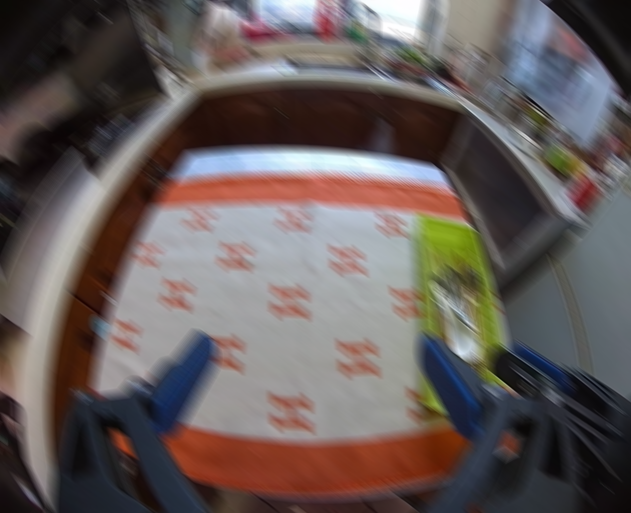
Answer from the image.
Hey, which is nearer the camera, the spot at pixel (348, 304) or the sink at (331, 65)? the spot at pixel (348, 304)
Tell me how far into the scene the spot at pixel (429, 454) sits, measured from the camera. 219 mm
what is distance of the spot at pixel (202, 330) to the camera 300 mm
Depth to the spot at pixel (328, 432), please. 240 mm
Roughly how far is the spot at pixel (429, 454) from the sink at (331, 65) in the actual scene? 1389 mm
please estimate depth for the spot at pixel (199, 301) 322 mm
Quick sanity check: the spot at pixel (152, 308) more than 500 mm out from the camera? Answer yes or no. no
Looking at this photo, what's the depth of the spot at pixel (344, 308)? 329 mm
